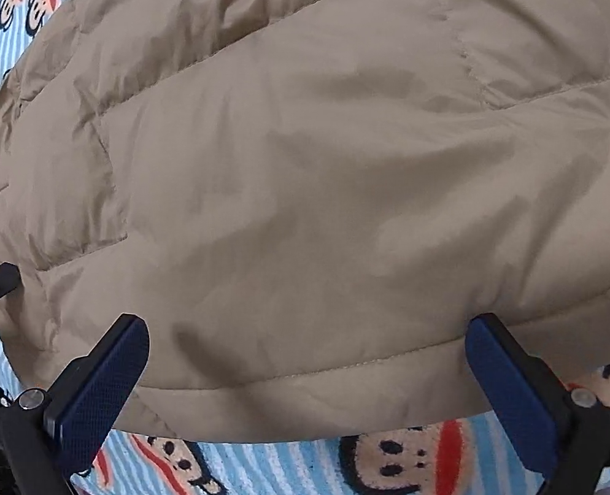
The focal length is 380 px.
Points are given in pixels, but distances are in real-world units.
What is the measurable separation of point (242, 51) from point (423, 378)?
0.126m

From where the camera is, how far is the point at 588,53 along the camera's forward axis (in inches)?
3.37

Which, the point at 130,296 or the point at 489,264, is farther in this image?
the point at 130,296

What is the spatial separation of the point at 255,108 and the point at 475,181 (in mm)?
71

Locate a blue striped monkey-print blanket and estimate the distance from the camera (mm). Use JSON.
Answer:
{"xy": [378, 473], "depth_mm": 173}

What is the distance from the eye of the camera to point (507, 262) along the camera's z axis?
0.098m

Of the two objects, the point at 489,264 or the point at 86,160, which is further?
the point at 86,160

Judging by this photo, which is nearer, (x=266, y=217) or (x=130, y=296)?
(x=266, y=217)

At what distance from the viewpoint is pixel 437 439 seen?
0.533ft

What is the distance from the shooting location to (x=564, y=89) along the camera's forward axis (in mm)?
93

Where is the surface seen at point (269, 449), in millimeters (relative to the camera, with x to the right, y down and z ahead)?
(-20, 117, 194)

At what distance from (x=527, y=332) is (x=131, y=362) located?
0.123m

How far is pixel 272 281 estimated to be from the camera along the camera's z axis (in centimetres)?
11.7

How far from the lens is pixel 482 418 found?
0.504ft

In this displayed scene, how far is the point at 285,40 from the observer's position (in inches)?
4.40

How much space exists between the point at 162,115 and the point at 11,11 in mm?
443

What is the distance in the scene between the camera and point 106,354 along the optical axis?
9.0 centimetres

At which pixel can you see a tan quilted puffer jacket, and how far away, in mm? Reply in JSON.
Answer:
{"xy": [366, 111], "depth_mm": 105}

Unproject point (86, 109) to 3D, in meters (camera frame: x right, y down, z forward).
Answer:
(-0.098, -0.060, 0.140)
